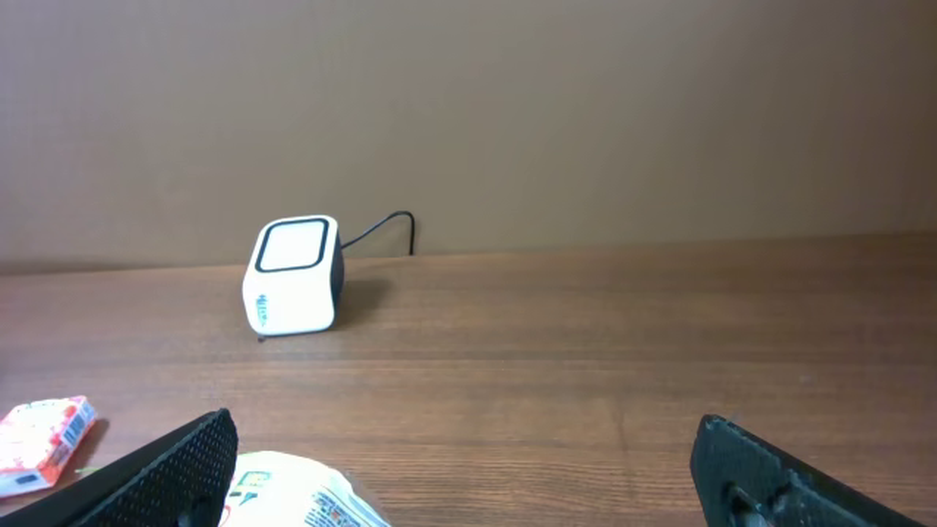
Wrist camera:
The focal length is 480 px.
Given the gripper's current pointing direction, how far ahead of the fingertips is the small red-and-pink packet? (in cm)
19.8 centimeters

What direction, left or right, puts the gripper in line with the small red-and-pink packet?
Left

